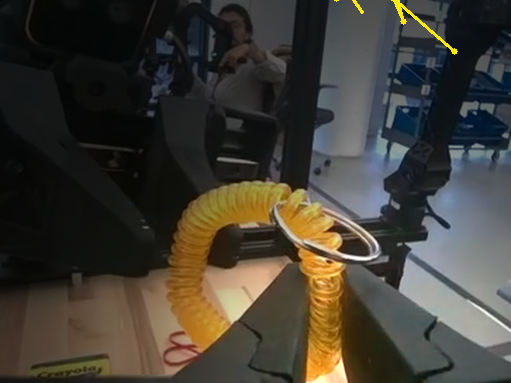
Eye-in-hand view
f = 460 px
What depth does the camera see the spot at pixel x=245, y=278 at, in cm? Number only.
64.4
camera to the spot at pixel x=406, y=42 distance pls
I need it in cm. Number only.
477.3
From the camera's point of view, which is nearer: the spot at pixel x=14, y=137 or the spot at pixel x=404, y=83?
spot at pixel x=14, y=137
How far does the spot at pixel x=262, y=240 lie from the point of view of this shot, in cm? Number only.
72.3
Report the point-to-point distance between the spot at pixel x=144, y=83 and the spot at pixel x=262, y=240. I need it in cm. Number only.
54.2
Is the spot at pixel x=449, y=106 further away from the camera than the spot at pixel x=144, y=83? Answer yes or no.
yes
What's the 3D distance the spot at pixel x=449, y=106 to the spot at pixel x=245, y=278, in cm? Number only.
40.9
